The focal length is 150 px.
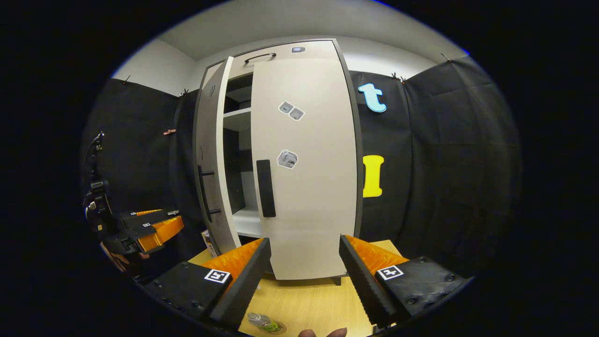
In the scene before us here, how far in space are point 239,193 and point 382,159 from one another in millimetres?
927

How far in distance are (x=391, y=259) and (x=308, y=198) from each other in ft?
0.96

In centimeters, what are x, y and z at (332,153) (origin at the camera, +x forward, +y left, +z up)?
(35.0, -7.5, 5.1)

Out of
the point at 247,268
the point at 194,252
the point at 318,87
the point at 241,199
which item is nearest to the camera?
the point at 247,268

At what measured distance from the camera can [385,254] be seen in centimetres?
8.4

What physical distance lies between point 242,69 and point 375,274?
621mm

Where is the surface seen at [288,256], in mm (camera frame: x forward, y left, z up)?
(383, 35, -289)

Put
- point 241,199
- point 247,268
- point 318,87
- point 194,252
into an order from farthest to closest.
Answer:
point 194,252 > point 241,199 > point 318,87 > point 247,268

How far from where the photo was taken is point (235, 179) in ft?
2.21

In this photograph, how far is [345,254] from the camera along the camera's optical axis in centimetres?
11.1

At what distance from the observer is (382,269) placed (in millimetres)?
65

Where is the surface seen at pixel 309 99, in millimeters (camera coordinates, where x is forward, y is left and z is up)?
(338, -21, 208)

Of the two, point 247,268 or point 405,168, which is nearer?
point 247,268

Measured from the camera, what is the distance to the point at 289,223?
0.37m

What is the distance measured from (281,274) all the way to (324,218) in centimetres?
28.4

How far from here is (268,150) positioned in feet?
1.15

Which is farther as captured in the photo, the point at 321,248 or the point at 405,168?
the point at 405,168

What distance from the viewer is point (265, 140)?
34.8 cm

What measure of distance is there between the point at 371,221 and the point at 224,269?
1.13 meters

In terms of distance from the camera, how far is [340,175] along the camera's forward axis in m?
0.35

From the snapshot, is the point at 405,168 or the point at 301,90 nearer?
the point at 301,90

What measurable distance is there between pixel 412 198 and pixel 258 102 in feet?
3.84

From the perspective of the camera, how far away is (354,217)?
0.36m
